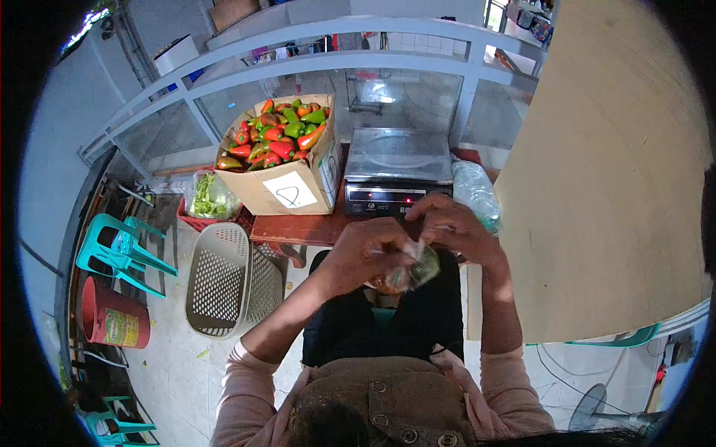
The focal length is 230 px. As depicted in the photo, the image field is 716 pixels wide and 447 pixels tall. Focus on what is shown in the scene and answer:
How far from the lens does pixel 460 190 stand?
2.366ft

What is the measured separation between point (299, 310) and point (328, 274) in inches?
2.80

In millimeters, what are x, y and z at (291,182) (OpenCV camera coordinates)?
(-205, -98, 588)

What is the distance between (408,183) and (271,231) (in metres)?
0.484

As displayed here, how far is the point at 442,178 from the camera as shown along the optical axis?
0.678 m

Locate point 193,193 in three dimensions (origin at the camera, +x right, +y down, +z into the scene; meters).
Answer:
(-0.995, -0.145, 1.024)

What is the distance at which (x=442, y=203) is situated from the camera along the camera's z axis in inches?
11.65

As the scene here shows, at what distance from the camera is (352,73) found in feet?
10.068

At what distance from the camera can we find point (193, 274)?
0.724 meters

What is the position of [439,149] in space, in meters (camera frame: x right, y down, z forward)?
(0.242, -0.235, 0.721)

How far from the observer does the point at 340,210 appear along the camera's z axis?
76.6cm

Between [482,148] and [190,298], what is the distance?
1.759 metres

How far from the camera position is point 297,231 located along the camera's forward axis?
74.6 centimetres

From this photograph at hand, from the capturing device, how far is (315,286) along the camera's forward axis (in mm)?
265

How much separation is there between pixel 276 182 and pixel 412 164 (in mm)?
412

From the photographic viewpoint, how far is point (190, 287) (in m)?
0.692

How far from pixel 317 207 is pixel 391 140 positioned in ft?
1.093
